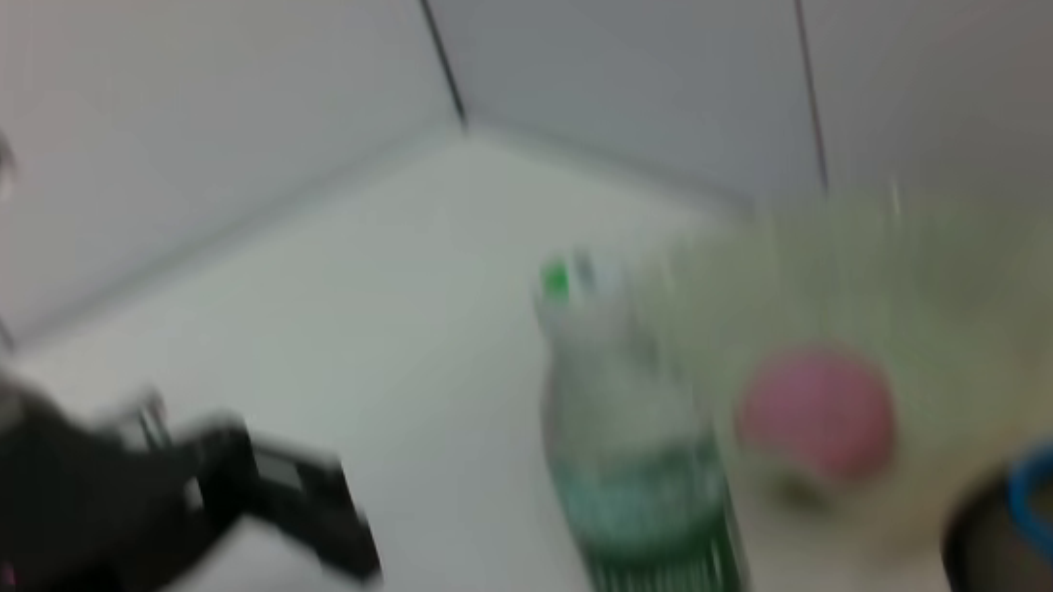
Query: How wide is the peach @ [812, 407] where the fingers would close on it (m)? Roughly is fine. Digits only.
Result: 0.06
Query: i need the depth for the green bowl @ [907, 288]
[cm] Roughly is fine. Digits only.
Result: 57
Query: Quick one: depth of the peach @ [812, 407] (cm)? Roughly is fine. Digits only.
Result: 48
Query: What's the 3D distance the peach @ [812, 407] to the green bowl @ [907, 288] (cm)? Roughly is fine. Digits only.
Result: 13
